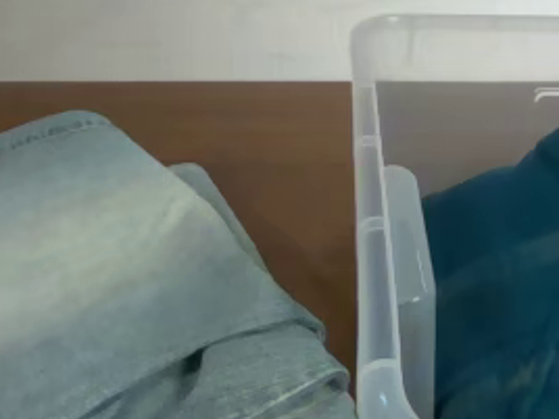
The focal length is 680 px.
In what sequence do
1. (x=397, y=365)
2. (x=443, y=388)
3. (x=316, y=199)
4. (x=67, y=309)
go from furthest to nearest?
(x=316, y=199)
(x=67, y=309)
(x=443, y=388)
(x=397, y=365)

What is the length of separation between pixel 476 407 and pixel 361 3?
0.414 meters

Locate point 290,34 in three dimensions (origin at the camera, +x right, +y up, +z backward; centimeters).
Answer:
(1.1, 15.6, -59.9)

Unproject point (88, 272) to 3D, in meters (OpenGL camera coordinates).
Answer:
(-0.089, -0.029, -0.321)

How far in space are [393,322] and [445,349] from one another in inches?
4.79

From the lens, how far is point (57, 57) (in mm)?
624

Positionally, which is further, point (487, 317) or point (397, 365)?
point (487, 317)

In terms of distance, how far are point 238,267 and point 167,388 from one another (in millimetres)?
67

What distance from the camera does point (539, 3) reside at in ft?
1.868

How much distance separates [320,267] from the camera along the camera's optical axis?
0.398 meters

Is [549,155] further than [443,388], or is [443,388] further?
[549,155]

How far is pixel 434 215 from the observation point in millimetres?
334

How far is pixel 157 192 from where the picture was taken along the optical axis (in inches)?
14.17

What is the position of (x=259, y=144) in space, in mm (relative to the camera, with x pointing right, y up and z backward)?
(-15, 50, -526)

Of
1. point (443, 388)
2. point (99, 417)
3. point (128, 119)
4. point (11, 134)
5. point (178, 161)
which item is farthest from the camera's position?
point (128, 119)

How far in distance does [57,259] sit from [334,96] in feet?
1.079

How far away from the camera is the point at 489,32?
338 millimetres

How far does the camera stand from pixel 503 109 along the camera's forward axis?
35.8 centimetres

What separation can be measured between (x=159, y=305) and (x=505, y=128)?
20.6 cm

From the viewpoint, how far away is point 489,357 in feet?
0.866

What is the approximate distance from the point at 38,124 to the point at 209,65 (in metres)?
0.242

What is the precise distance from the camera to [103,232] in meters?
0.339

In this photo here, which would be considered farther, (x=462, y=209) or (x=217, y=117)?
(x=217, y=117)
